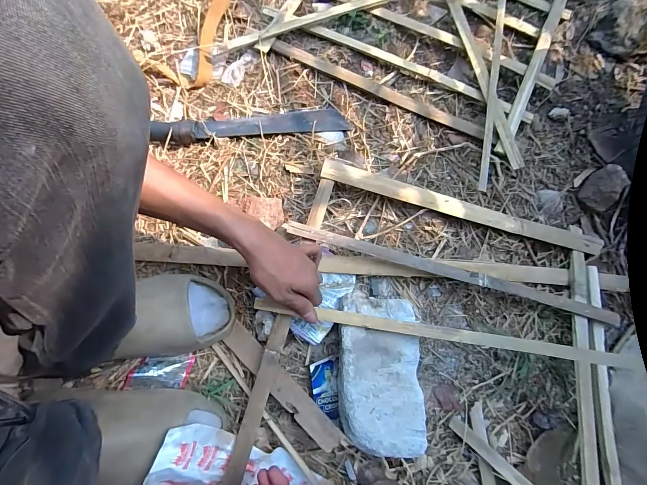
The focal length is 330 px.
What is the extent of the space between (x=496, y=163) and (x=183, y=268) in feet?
1.764

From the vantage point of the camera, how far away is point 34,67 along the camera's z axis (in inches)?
4.37

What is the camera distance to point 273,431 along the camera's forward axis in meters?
0.448

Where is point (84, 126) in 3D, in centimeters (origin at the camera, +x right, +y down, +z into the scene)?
(-9.5, -4.6, 13.1)

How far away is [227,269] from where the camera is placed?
495 mm

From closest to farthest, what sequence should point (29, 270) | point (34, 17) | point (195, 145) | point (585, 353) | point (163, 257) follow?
point (34, 17) → point (29, 270) → point (585, 353) → point (163, 257) → point (195, 145)

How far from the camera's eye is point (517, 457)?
1.537ft

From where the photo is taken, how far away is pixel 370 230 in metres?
0.530

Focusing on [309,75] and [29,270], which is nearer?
[29,270]

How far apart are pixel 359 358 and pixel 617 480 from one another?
0.377 metres

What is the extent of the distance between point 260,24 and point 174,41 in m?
0.160

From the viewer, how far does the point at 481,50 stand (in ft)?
1.944

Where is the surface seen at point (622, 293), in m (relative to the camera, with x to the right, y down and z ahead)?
(0.472, 0.081, 0.519)

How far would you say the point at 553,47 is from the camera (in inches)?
23.97

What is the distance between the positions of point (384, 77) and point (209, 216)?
426 millimetres

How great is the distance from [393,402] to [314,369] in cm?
11.6

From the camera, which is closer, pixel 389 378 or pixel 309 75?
pixel 389 378

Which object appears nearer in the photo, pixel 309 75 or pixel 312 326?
pixel 312 326

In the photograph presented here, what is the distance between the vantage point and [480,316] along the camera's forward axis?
0.508 metres

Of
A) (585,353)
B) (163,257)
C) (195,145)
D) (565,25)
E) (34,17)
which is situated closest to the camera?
(34,17)

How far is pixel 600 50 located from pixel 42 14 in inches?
33.35

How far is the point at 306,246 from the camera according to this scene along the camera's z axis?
0.464 meters

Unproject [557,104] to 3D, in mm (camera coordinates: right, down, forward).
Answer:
(427, -251, 601)
